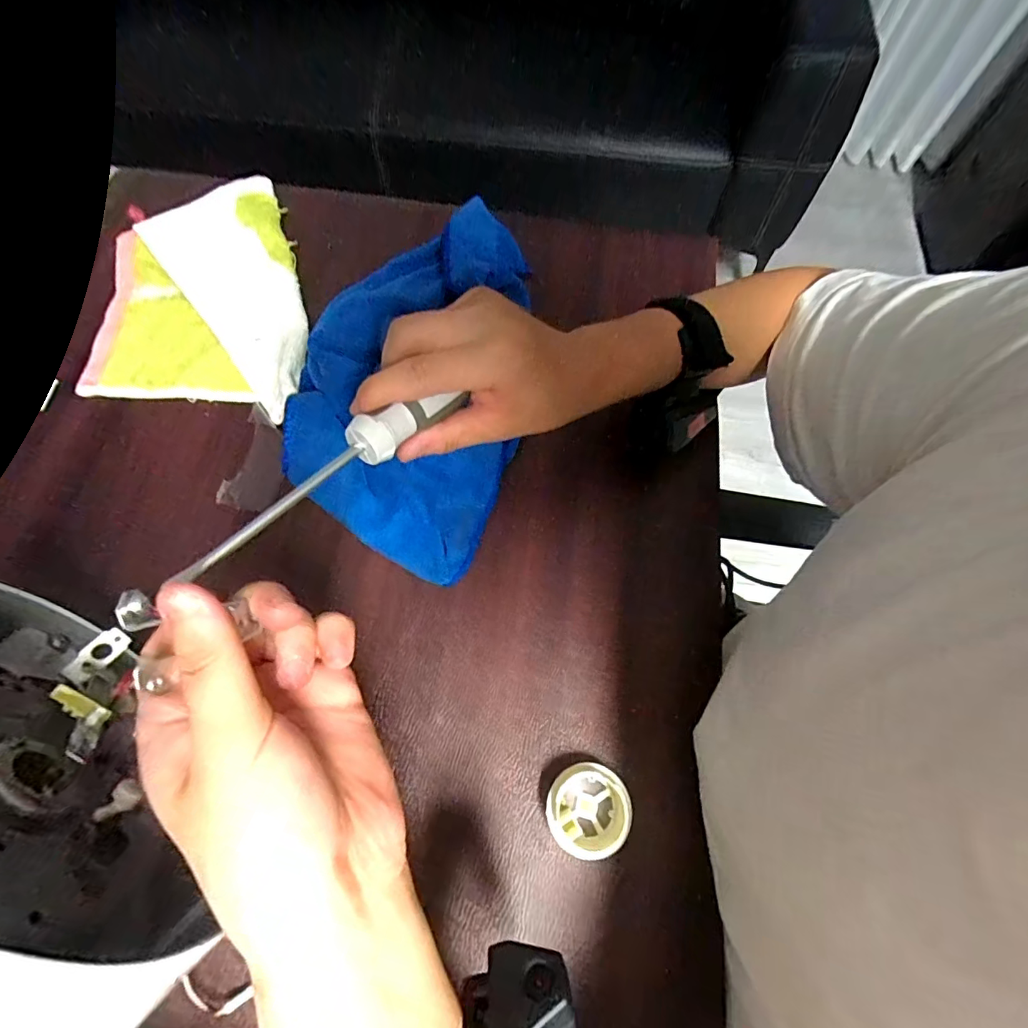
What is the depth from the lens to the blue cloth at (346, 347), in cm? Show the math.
Opposite edges: (482, 200), (350, 534)
Physical size across the view ≈ 27.9 cm
Size in the image = sqrt((482 - 350)^2 + (534 - 200)^2) = 359 px
Focal length ≈ 490 px
Distance = focal length * physical size / size in the image = 490 * 27.9 / 359 = 38.1 cm
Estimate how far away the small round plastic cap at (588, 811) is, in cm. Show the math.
Opposite edges: (588, 761), (588, 861)
Physical size across the view ≈ 5.9 cm
Size in the image = 861 - 761 = 100 px
Distance = focal length * physical size / size in the image = 490 * 5.9 / 100 = 28.9 cm
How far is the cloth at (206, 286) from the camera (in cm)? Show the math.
Opposite edges: (267, 178), (267, 418)
Physical size across the view ≈ 20.7 cm
Size in the image = 418 - 178 = 240 px
Distance = focal length * physical size / size in the image = 490 * 20.7 / 240 = 42.3 cm
